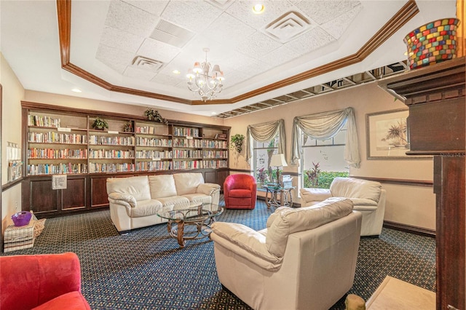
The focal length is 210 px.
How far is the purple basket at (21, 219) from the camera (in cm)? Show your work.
Edges: (11, 218), (31, 218)
Actual size ≈ 29.5 cm
Size in the image = 31 − 11 = 20 px
Depth = focal length × actual size / size in the image = 210 × 29.5 / 20 = 309.8 cm
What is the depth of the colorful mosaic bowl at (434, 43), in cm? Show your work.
Edges: (403, 40), (459, 24)
Actual size ≈ 20.9 cm
Size in the image = √((459 − 403)² + (40 − 24)²) = 58 px
Depth = focal length × actual size / size in the image = 210 × 20.9 / 58 = 75.7 cm
